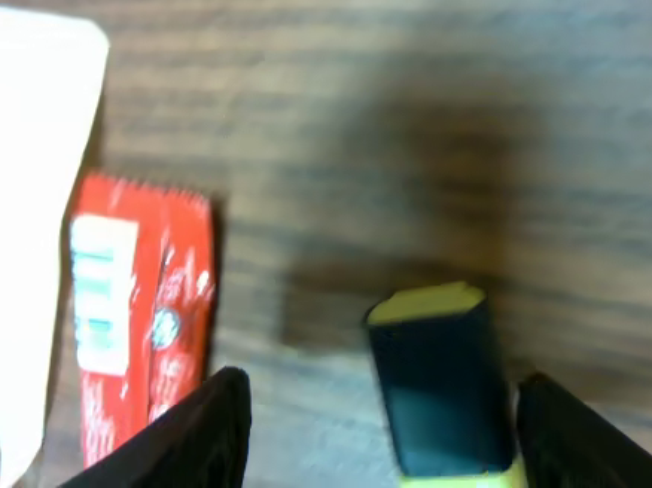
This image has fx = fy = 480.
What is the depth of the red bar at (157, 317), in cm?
10.4
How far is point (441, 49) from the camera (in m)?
0.094
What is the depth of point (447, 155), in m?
0.097
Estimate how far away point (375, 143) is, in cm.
9.9
